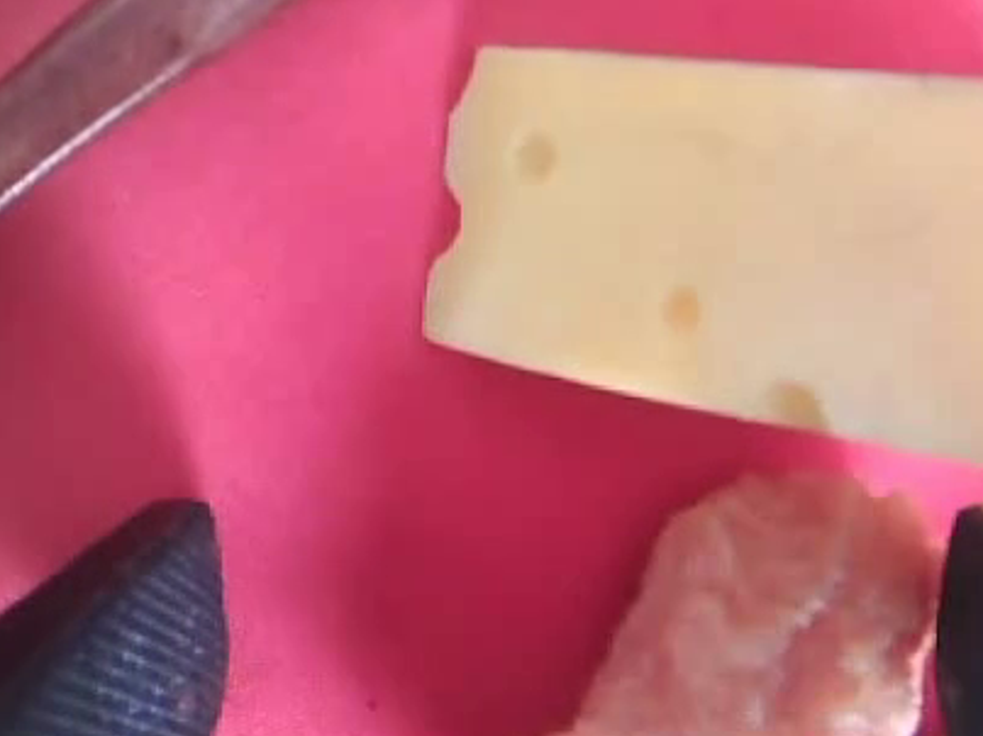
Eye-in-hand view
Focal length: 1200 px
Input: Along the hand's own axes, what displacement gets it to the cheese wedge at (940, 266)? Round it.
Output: Should be 3 cm right, 4 cm up and 1 cm back.
